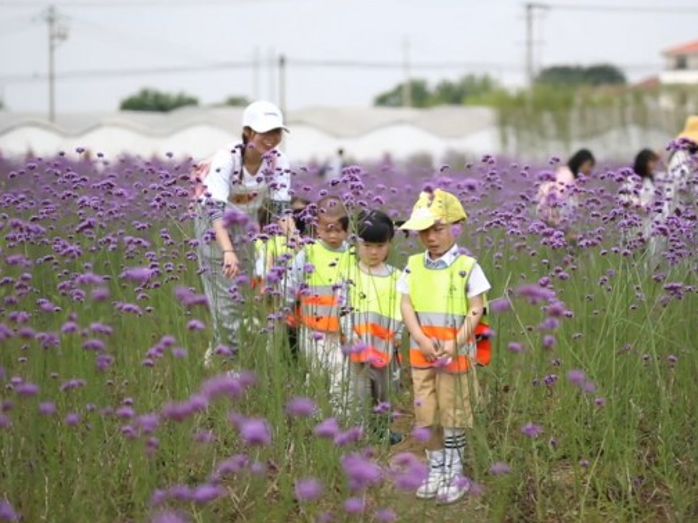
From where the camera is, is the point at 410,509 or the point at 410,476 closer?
the point at 410,476

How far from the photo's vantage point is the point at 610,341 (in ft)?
17.9

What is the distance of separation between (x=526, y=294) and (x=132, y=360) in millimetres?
2278

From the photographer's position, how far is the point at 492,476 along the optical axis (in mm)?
4586

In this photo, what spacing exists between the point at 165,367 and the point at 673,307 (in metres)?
2.40

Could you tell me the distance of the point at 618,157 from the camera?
30.1 metres

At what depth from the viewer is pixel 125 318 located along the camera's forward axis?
19.3 ft

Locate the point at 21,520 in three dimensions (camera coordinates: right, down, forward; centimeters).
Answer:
(-109, 86, 402)

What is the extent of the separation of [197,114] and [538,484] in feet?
117

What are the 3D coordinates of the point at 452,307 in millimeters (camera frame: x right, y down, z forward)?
(406, 183, 4686)

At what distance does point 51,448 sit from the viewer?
14.5ft

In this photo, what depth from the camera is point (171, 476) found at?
455cm

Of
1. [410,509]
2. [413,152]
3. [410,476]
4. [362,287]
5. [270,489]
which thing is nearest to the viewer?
[410,476]

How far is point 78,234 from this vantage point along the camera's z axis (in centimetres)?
627

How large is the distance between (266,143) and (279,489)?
2.01m

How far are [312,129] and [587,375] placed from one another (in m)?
33.4

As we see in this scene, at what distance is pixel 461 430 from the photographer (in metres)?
4.78

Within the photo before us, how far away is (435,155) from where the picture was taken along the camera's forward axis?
116 feet

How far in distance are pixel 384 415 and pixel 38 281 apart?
1.96m

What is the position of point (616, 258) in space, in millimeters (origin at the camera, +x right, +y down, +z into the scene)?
(1537, -20, 6791)

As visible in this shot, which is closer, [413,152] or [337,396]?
[337,396]

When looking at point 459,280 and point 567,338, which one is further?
point 567,338

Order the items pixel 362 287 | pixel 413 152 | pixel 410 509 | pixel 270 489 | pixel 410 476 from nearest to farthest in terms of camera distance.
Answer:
1. pixel 410 476
2. pixel 410 509
3. pixel 270 489
4. pixel 362 287
5. pixel 413 152
